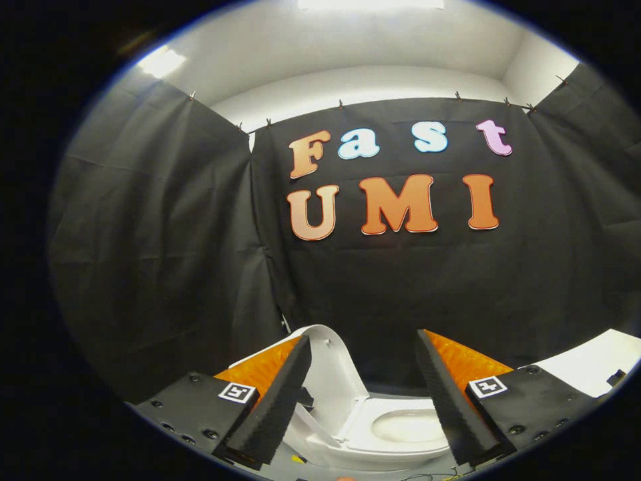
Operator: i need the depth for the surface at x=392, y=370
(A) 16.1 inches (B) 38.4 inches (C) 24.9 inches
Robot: (B)
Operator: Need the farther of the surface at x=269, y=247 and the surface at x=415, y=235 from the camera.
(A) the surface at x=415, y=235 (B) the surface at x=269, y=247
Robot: (B)
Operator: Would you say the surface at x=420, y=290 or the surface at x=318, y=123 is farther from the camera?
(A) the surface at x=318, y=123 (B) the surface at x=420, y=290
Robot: (A)
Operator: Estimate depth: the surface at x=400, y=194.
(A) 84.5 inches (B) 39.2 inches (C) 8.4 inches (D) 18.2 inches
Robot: (B)
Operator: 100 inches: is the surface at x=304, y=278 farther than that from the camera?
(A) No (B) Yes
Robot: (A)
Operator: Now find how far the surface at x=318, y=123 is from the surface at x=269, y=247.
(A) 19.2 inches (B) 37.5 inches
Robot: (B)
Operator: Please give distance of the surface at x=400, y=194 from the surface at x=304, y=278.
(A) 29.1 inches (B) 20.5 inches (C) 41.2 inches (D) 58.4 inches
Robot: (A)
